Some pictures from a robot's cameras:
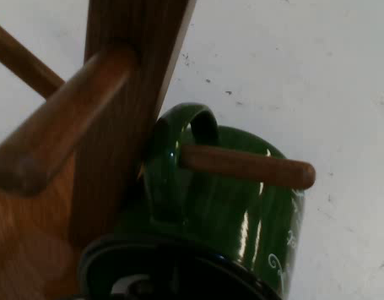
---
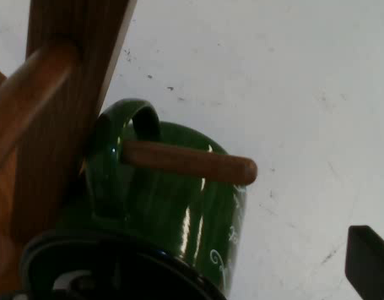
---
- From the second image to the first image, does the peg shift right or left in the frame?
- Right.
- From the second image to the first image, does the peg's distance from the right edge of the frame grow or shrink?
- Shrink.
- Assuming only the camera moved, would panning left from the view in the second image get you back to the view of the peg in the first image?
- Yes.
